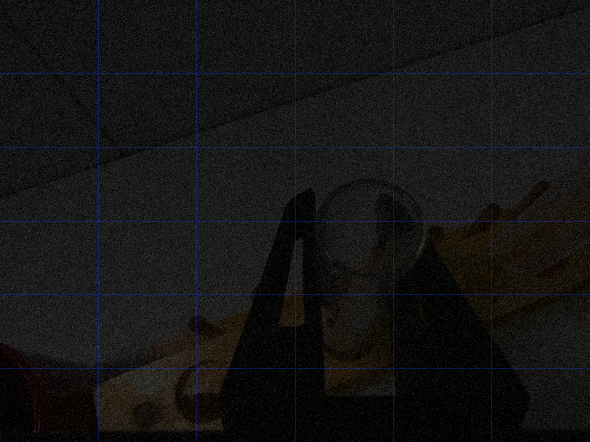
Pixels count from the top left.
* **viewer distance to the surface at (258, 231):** 10.9 in
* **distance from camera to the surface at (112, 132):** 11.7 in
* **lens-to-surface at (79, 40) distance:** 9.2 in
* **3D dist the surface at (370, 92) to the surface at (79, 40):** 8.1 in
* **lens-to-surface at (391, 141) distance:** 11.7 in
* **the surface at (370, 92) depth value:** 12.7 in
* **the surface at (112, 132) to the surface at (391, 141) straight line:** 8.2 in
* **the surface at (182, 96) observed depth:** 11.3 in
